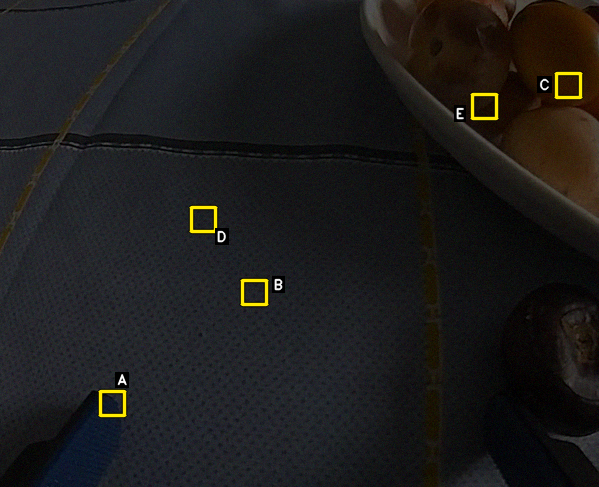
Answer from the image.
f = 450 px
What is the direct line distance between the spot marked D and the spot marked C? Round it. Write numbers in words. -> thirteen centimetres
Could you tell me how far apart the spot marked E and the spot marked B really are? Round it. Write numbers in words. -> ten centimetres
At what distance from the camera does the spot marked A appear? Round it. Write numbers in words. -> ten centimetres
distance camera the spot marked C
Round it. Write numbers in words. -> twelve centimetres
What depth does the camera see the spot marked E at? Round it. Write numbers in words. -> fourteen centimetres
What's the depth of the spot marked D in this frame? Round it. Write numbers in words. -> fifteen centimetres
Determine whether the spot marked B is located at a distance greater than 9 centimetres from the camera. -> yes
